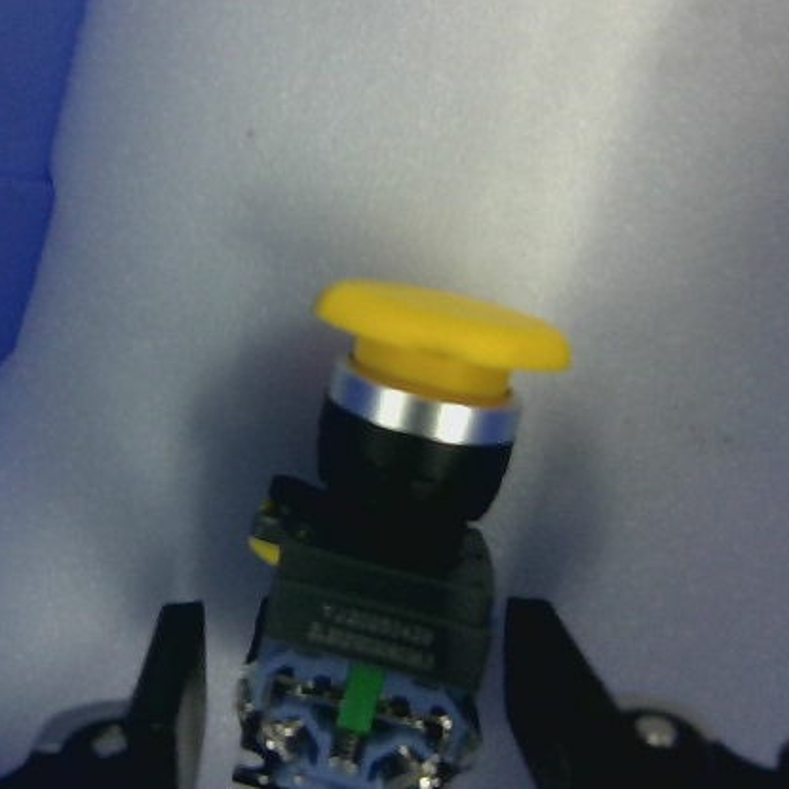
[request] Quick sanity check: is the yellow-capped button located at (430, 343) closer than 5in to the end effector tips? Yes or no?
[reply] yes
